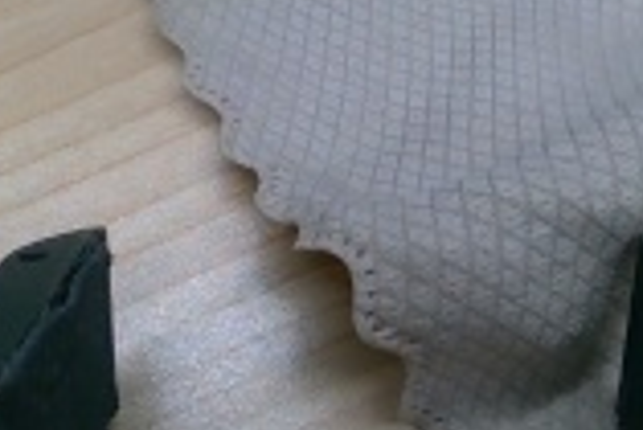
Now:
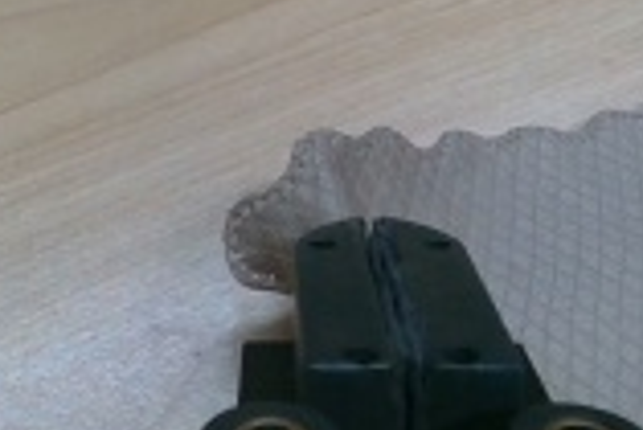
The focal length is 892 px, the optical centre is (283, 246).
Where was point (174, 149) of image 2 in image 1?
out of view
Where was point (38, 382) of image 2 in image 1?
out of view
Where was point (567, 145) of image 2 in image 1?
out of view
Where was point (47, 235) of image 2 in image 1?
out of view
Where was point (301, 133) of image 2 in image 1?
out of view
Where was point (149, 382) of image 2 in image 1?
out of view
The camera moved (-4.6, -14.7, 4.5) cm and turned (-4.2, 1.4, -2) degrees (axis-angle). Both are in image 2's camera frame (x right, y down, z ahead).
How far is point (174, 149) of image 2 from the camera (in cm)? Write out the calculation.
Match in image 1: out of view, so can't triangulate
Estimated depth ≈ 14.6 cm
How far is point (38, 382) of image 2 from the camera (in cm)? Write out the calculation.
Match in image 1: out of view, so can't triangulate
Estimated depth ≈ 12.8 cm
